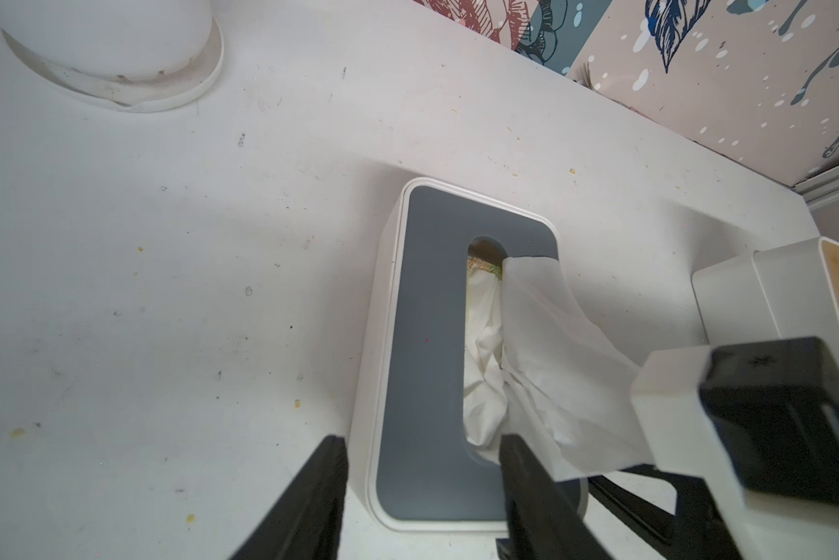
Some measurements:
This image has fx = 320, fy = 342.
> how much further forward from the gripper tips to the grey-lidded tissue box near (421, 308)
About 8.7 cm along the axis.
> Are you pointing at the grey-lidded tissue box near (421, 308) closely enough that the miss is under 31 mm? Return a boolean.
True
